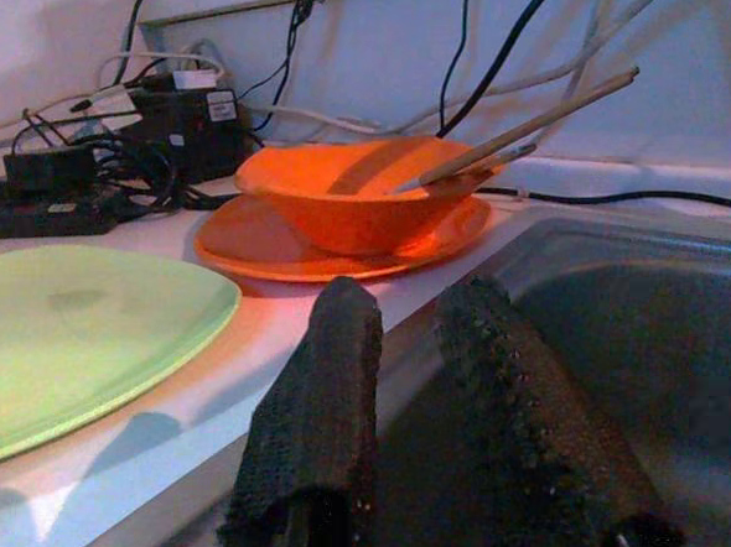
What's the distance from my viewpoint to the point at column 687, row 20?
14 in
the camera and the point at column 696, row 172 less than 30 in apart? True or false?
True
the point at column 92, row 499 or the point at column 351, row 126 nearer to camera
The point at column 92, row 499
How far does the camera sit from the point at column 130, row 326?
11 in
